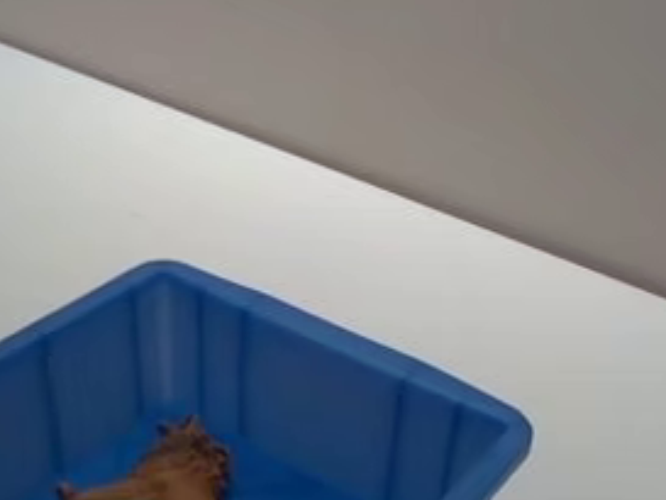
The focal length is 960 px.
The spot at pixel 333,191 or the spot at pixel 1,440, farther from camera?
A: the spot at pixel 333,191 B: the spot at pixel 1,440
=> A: the spot at pixel 333,191
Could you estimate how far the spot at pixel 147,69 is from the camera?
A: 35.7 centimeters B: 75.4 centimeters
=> B: 75.4 centimeters
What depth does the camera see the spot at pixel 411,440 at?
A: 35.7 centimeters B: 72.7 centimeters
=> A: 35.7 centimeters
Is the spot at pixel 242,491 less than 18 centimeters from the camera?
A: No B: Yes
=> A: No
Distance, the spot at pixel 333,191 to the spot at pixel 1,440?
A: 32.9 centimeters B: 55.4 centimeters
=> A: 32.9 centimeters
